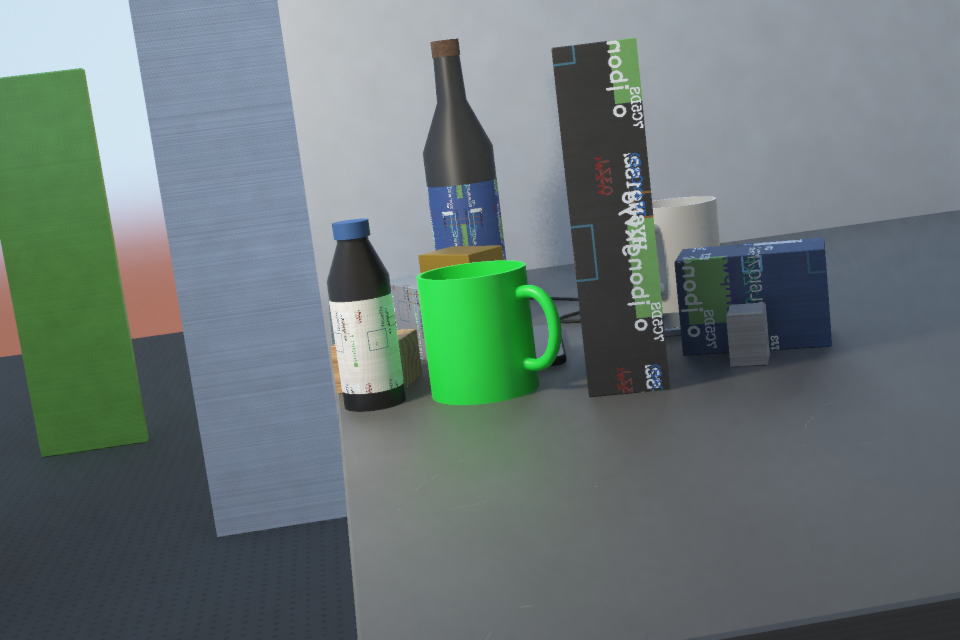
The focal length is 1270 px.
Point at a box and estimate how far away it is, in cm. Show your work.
Pixel: (611, 216)
Edge pixels: (593, 43), (631, 392)
Apparent size = sqrt((631 - 593)^2 + (392 - 43)^2) = 351 px
Actual size: about 26.8 cm
Depth = focal length * actual size / apparent size = 1270 * 26.8 / 351 = 97.0 cm
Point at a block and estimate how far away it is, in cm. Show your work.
Pixel: (748, 335)
Edge pixels: (745, 304), (750, 366)
Apparent size = sqrt((750 - 745)^2 + (366 - 304)^2) = 62 px
Actual size: about 5.0 cm
Depth = focal length * actual size / apparent size = 1270 * 5.0 / 62 = 102.4 cm
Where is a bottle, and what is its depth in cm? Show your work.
Pixel: (459, 162)
Edge pixels: (423, 156), (492, 147)
Apparent size = sqrt((492 - 423)^2 + (156 - 147)^2) = 70 px
Actual size: about 7.4 cm
Depth = focal length * actual size / apparent size = 1270 * 7.4 / 70 = 134.3 cm
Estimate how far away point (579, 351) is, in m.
1.169
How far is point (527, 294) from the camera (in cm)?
101.0
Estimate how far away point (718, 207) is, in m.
1.737
